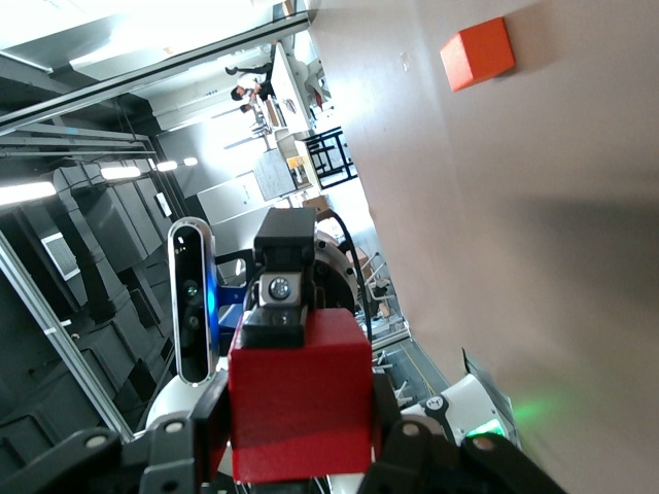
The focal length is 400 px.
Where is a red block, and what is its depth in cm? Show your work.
Pixel: (303, 400)
Edge pixels: (230, 398), (372, 392)
Size in pixels = sqrt((372 - 230)^2 + (398 - 392)^2) = 142 px
Real size ≈ 5.0 cm
Depth = focal length * real size / size in pixels = 400 * 5.0 / 142 = 14.1 cm
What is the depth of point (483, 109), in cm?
48.2
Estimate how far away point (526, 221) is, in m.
0.48
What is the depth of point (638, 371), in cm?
38.6
